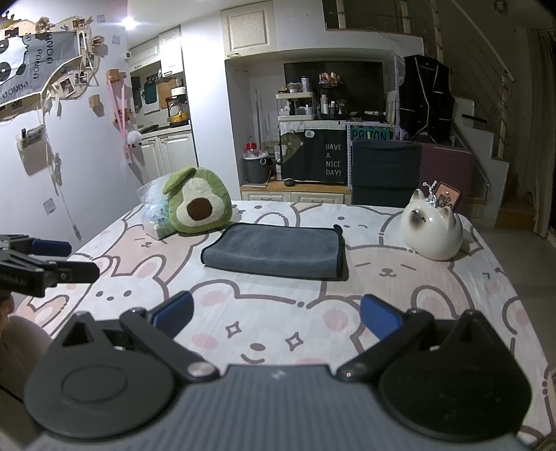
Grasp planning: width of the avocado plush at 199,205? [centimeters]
Approx. 16.8 centimeters.
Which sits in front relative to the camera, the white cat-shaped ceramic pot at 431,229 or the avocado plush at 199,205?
The white cat-shaped ceramic pot.
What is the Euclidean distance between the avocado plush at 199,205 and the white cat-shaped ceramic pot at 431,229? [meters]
Approx. 0.567 meters.
